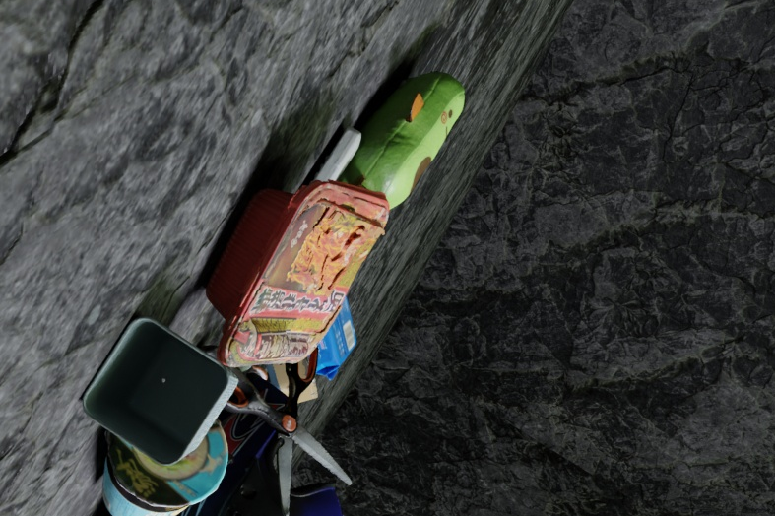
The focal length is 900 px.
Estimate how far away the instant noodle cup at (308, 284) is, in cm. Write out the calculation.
Edge pixels: (339, 181), (232, 368)
Physical span ≈ 19.7 cm
Span in pixels = √((339 − 232)² + (368 − 181)²) = 215 px
Distance = focal length × physical span / span in pixels = 900 × 19.7 / 215 = 82.5 cm
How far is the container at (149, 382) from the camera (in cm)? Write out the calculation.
Edge pixels: (105, 358), (210, 428)
Physical span ≈ 10.3 cm
Span in pixels = √((210 − 105)² + (428 − 358)²) = 126 px
Distance = focal length × physical span / span in pixels = 900 × 10.3 / 126 = 73.6 cm
